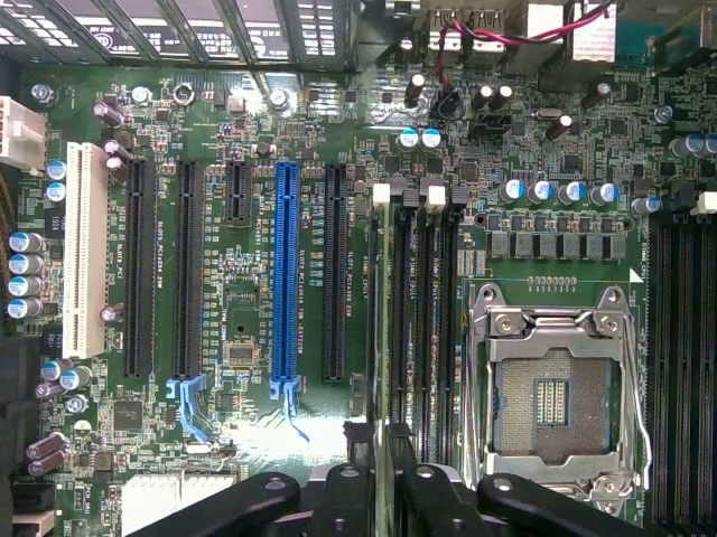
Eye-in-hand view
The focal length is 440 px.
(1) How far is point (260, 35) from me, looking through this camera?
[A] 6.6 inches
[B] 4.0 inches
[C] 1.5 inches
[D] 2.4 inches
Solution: [A] 6.6 inches
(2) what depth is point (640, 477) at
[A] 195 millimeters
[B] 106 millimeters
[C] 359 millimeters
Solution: [A] 195 millimeters
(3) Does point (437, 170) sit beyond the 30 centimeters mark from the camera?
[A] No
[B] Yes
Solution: [A] No
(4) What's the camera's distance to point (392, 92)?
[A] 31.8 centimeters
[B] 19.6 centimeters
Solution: [B] 19.6 centimeters
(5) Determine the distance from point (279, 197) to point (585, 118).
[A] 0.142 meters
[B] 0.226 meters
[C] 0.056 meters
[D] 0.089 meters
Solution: [A] 0.142 meters
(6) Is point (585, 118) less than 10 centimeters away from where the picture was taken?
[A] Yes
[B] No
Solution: [B] No
